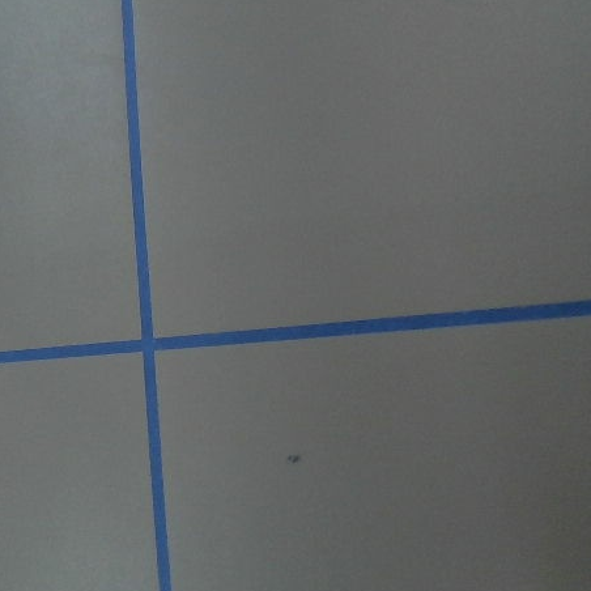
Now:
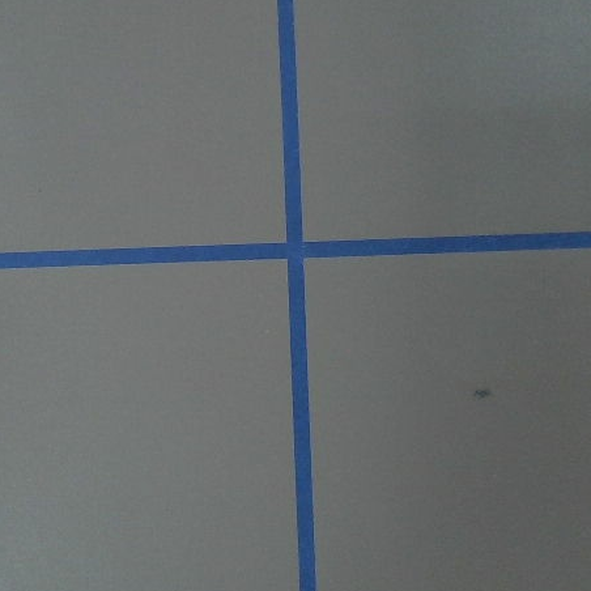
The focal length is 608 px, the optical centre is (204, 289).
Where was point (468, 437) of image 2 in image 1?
[288, 496]
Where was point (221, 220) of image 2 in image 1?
[94, 324]
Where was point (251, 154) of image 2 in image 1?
[114, 272]
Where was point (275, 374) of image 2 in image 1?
[137, 443]
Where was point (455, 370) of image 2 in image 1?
[275, 439]
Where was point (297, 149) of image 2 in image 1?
[146, 265]
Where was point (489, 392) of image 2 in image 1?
[304, 458]
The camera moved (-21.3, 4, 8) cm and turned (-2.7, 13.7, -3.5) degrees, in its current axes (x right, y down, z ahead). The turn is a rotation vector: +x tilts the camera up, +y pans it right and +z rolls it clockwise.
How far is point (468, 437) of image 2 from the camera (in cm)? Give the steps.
Same point in image 1: (288, 496)
Lens distortion: small
Without the rotation = (288, 496) rotated by (2.7, -13.7, 3.5) degrees = (130, 464)
Shift in x = 130 − 468 = -338 px
Pixels from centre = 130 − 204 = -74 px
Depth = (focal length × move right − pixels from centre × move ahead) / shift = (608 × (-21.3) − (-74) × 8) / (-338) = (-12950.4 − (-592)) / (-338) = -12358.4 / (-338) = 36.6 cm
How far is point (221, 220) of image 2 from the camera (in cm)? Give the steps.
Same point in image 1: (94, 324)
Lens distortion: small
Without the rotation = (94, 324) rotated by (2.7, -13.7, 3.5) degrees = (-67, 285)
Shift in x = -67 − 221 = -288 px
Pixels from centre = -67 − 204 = -271 px
Depth = (focal length × move right − pixels from centre × move ahead) / shift = (608 × (-21.3) − (-271) × 8) / (-288) = (-12950.4 − (-2168)) / (-288) = -10782.4 / (-288) = 37.4 cm
